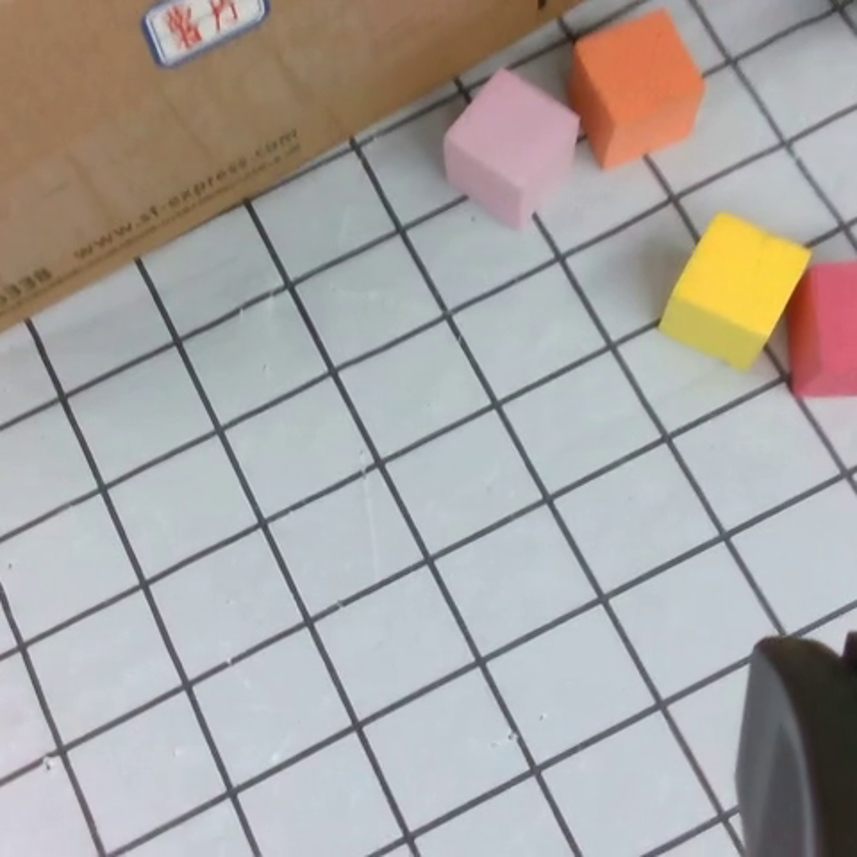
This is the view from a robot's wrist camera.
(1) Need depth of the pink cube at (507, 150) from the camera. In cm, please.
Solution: Looks like 38.9 cm.
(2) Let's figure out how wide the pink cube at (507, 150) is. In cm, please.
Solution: It measures about 4.5 cm.
